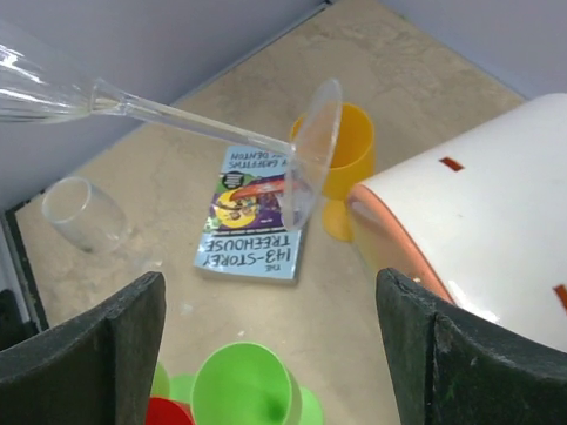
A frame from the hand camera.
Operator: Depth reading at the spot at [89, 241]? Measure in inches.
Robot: 20.4 inches
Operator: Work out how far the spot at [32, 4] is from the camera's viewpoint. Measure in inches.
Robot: 24.3 inches
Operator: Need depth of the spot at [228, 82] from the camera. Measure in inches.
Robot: 30.8 inches
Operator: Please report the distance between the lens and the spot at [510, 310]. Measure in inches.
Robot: 10.3 inches
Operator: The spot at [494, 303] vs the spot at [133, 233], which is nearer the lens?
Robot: the spot at [494, 303]
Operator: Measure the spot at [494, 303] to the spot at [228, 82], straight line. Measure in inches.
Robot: 24.5 inches
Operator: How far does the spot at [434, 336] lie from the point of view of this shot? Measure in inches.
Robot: 3.8 inches
